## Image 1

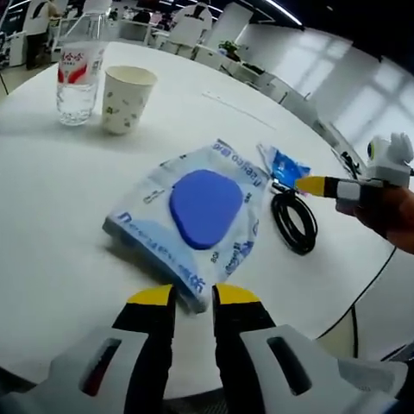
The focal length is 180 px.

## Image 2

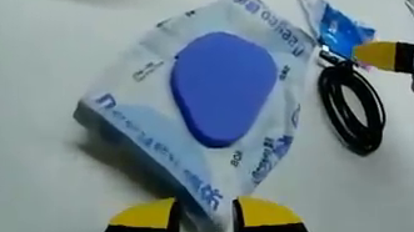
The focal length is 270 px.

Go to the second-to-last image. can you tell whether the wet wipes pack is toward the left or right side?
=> left
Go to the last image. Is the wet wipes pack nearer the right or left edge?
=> left
